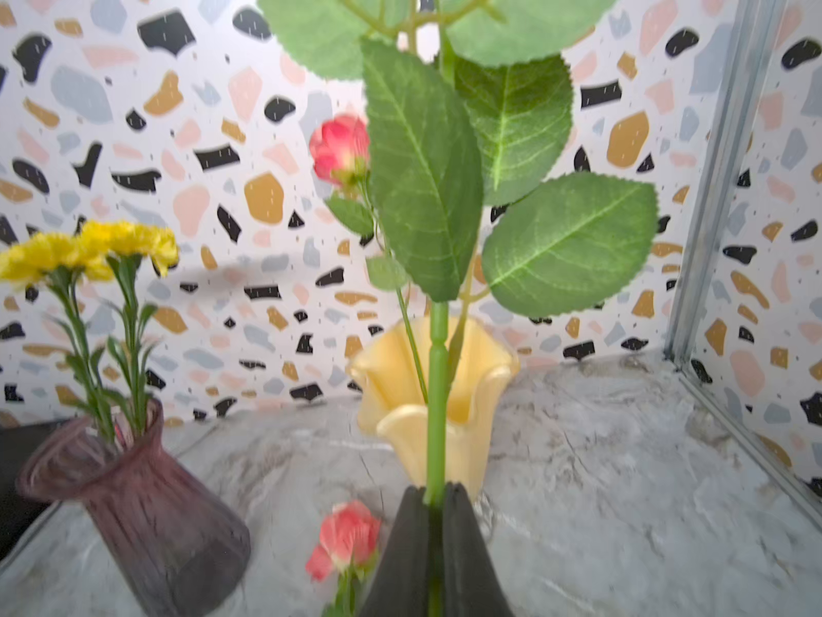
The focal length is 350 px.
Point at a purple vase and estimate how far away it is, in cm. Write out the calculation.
Position in the image: (174, 536)
Endpoints: (65, 424), (235, 587)
Span in the image = √((235 - 65)² + (587 - 424)²) = 236 px
Physical span ≈ 22.4 cm
Distance from the camera = focal length × physical span / span in the image = 350 × 22.4 / 236 = 33.2 cm
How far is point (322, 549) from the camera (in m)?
0.36
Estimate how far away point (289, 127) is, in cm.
44.3
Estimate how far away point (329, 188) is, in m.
0.48
